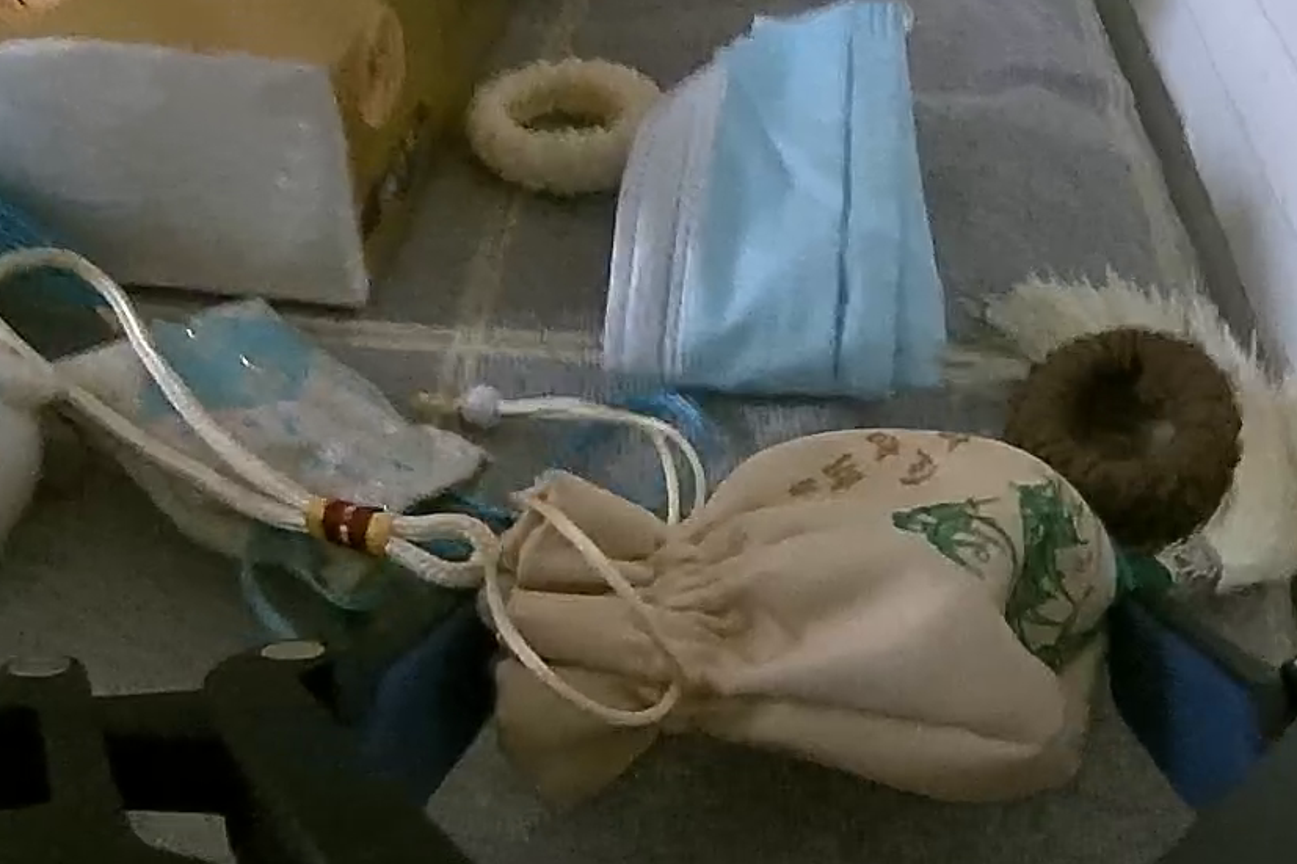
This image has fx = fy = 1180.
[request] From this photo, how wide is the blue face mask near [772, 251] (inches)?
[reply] around 2.2 in
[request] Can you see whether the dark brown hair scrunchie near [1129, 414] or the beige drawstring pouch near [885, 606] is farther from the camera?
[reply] the dark brown hair scrunchie
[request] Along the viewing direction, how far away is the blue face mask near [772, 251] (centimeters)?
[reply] around 20.7 cm
